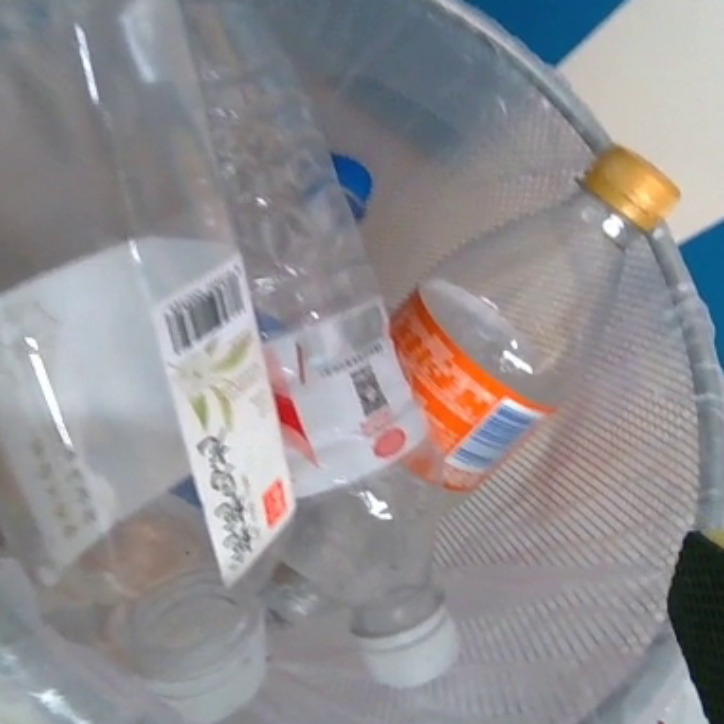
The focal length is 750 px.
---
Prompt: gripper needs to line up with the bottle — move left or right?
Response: right

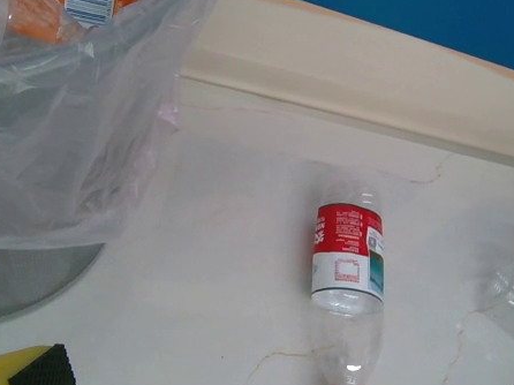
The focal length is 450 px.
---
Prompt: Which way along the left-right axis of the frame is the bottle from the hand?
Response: right

